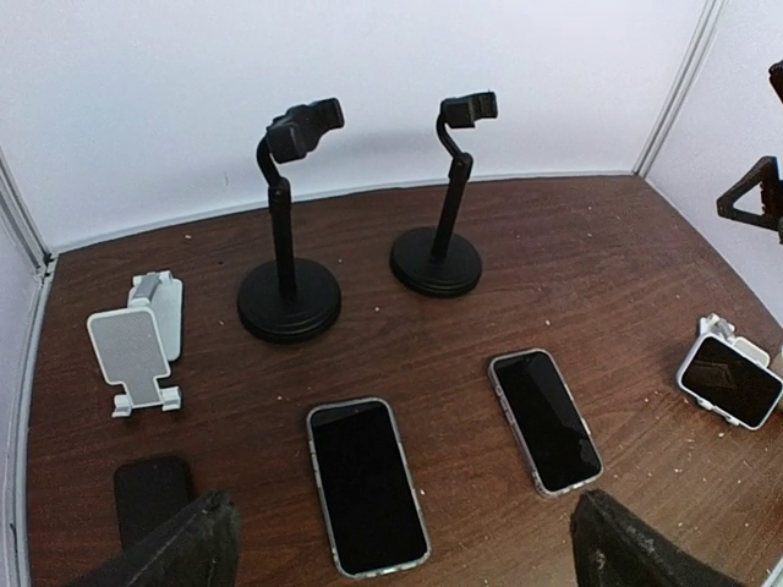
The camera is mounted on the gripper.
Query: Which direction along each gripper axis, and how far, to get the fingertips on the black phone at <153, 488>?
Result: In the end effector's frame, the offset from the fingertips to the black phone at <153, 488> is 20.7 cm to the left, 16.3 cm down and 12.2 cm forward.
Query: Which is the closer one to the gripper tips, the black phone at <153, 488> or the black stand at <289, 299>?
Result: It would be the black phone.
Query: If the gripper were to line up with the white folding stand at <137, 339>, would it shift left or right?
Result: Left, as far as I can tell.
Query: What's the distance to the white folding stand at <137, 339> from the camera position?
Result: Looks like 29.8 cm.
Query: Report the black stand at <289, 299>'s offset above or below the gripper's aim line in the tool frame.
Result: The up/down offset of the black stand at <289, 299> from the tool axis, in gripper coordinates, is 7.8 cm down.
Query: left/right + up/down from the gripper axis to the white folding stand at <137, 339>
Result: Move the gripper 22.7 cm to the left and 6.2 cm down.
